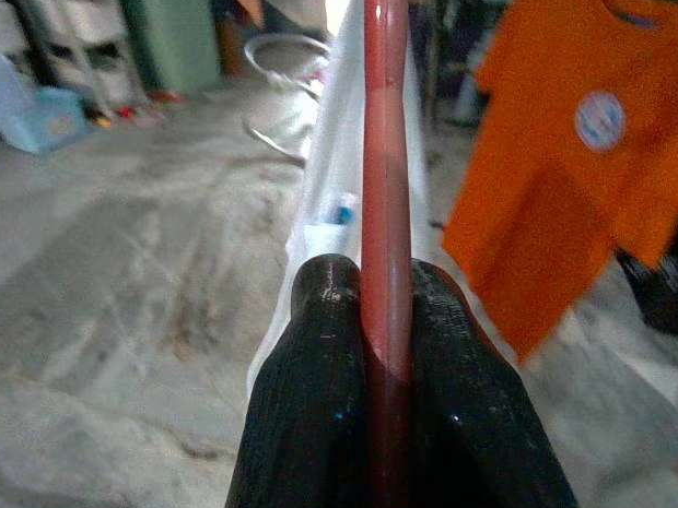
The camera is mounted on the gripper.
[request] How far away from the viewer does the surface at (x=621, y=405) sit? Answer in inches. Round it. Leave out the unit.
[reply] 35
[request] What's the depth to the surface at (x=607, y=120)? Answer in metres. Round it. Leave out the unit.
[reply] 0.60
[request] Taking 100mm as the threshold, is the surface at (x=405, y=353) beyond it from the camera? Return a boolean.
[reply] false
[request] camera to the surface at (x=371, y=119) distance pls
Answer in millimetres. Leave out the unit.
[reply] 92
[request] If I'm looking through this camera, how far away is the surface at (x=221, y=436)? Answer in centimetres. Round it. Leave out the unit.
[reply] 86
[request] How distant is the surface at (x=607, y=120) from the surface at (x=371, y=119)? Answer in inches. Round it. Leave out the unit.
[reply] 25
